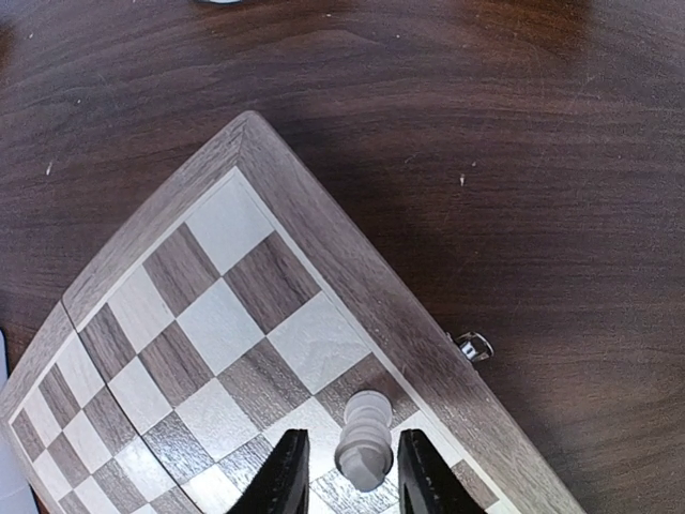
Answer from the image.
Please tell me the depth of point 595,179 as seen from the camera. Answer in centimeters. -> 15.5 cm.
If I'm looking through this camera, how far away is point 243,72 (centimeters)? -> 17.8 cm.
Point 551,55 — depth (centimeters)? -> 16.2 cm.
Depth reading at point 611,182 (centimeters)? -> 15.4 cm.
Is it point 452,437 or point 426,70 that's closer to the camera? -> Point 452,437.
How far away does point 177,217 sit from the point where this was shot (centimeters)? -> 14.8 cm.
